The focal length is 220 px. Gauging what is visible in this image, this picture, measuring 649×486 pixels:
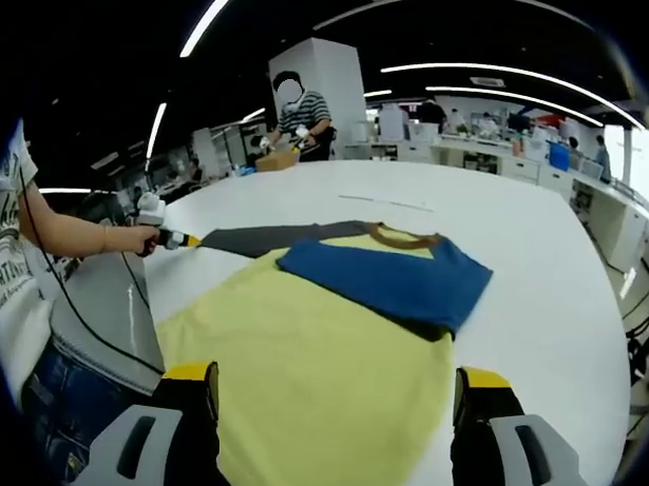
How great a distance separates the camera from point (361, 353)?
20.0cm

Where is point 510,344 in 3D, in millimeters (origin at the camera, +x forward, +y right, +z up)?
(157, 197, -102)

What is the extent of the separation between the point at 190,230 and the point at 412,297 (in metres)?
0.729

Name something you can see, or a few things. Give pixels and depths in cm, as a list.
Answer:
- blue sleeve [389,280]: 28.2 cm
- brown collar [405,238]: 36.9 cm

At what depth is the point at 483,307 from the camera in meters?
0.213

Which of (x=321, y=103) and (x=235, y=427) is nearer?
(x=235, y=427)

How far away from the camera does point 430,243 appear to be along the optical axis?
34.5 centimetres

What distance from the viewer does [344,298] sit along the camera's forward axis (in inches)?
10.86

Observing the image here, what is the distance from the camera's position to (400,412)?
137 millimetres

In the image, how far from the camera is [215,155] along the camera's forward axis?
493.1 cm

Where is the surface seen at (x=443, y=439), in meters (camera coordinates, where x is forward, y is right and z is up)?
(0.104, 0.092, -0.150)

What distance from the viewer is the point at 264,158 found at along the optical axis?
58.73 inches

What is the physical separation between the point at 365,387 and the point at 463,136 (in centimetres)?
561.6

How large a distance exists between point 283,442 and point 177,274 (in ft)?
1.386

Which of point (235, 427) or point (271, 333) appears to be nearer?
point (235, 427)

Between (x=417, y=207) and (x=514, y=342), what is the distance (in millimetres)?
399

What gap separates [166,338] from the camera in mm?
248

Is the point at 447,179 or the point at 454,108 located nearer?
the point at 447,179
